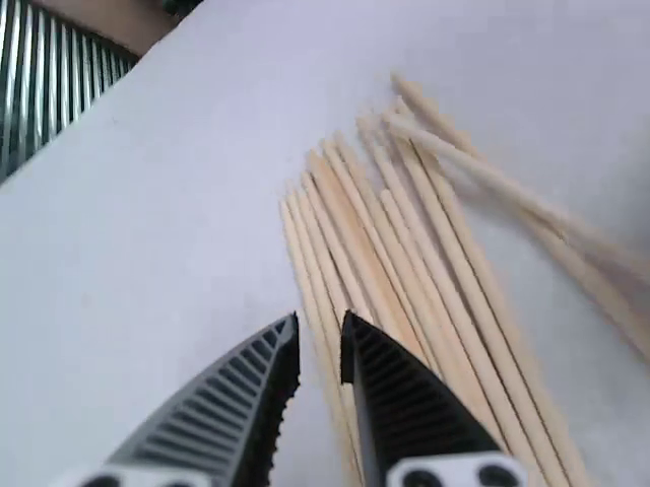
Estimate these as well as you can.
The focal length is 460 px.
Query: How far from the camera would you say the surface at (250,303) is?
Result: It's 21.2cm away.
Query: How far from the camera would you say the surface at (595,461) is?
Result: It's 13.9cm away.
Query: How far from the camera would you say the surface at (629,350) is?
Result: It's 14.3cm away.
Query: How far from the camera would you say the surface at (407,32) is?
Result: It's 21.0cm away.
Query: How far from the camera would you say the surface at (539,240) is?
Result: It's 16.2cm away.
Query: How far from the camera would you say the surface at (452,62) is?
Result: It's 19.5cm away.
